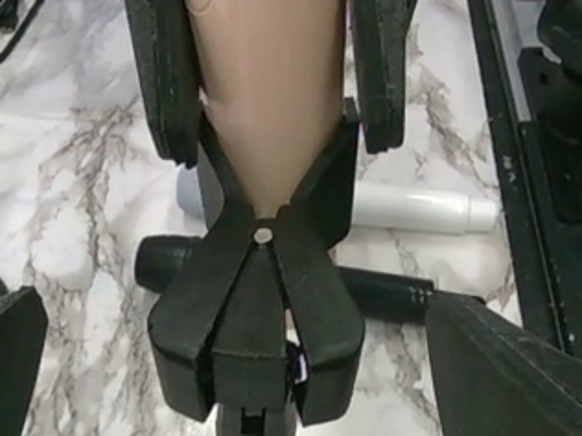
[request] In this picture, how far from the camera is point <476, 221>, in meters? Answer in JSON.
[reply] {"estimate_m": 0.523}
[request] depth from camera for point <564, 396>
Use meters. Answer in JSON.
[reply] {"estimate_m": 0.092}
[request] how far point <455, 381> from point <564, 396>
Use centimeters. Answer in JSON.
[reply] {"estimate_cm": 4.1}
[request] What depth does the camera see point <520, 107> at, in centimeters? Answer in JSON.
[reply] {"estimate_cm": 62.3}
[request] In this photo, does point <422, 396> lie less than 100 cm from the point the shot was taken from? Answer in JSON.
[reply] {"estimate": true}
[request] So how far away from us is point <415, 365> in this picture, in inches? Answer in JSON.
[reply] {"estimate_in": 18.7}
